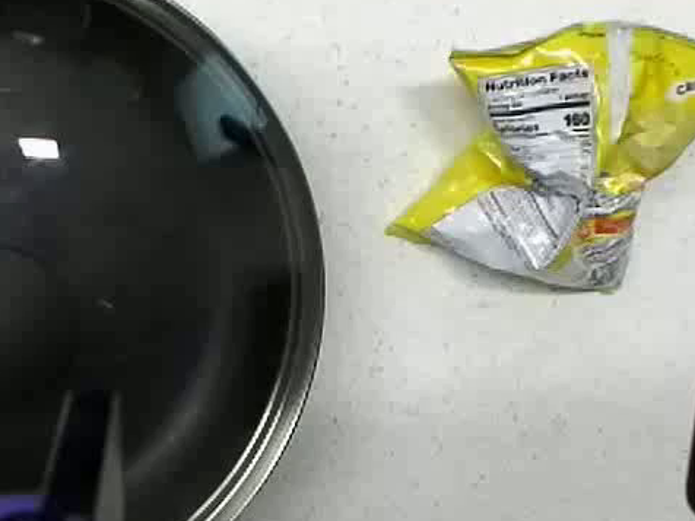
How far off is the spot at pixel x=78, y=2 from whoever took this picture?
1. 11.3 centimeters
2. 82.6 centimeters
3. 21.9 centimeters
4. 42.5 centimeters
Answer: 4. 42.5 centimeters
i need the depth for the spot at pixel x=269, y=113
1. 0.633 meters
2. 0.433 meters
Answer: 2. 0.433 meters
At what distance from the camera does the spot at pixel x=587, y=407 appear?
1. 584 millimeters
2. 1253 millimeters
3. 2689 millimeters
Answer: 1. 584 millimeters
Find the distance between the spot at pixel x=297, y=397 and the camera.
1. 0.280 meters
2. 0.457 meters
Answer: 2. 0.457 meters
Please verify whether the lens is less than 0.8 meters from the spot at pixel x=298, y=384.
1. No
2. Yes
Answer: 2. Yes
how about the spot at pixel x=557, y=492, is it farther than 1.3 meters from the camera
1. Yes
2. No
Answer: 2. No
